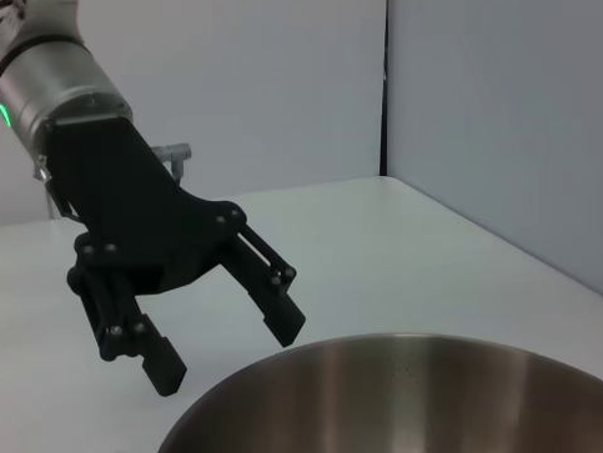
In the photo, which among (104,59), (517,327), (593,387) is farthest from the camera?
(104,59)

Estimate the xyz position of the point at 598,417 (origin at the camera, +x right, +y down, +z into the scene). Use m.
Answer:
(0.137, 0.089, 0.351)

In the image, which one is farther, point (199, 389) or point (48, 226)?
point (48, 226)

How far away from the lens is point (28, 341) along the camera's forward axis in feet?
1.890

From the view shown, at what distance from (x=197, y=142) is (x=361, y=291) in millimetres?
323

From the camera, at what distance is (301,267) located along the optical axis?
70.6 cm

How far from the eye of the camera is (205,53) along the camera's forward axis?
0.847m

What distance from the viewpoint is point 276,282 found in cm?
38.7

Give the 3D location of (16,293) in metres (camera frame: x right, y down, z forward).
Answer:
(-0.247, 0.059, 0.656)

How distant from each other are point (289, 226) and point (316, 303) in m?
0.188

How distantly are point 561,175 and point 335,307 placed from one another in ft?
0.762

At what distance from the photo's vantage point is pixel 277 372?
385 millimetres

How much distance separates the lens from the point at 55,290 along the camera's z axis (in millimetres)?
661

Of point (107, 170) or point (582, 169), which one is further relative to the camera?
point (582, 169)

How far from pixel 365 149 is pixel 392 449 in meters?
0.613

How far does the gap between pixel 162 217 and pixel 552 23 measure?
0.429 metres

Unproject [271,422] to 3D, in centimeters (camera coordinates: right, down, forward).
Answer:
(-1.5, 9.9, 37.7)

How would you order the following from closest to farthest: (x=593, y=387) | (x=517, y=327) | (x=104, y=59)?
(x=593, y=387), (x=517, y=327), (x=104, y=59)

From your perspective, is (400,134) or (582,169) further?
(400,134)

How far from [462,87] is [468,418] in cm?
47.7

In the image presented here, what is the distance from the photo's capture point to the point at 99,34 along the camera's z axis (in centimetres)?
79.9

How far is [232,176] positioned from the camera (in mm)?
912

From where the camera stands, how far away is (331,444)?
0.390m
